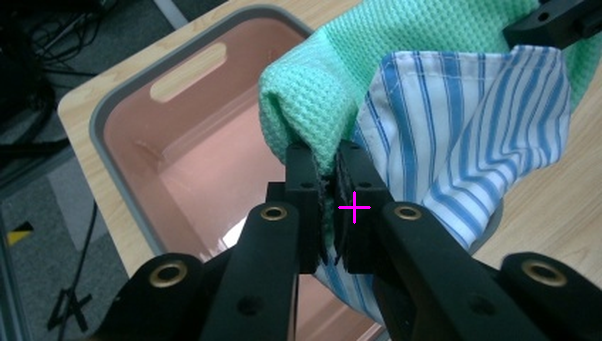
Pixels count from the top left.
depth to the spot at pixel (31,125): 120.8 cm
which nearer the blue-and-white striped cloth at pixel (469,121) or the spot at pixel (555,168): the blue-and-white striped cloth at pixel (469,121)
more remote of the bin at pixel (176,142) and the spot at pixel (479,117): the bin at pixel (176,142)
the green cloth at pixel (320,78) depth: 10.6 cm
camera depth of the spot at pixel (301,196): 8.1 cm
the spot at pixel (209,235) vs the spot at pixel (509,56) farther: the spot at pixel (209,235)
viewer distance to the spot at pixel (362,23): 13.4 cm
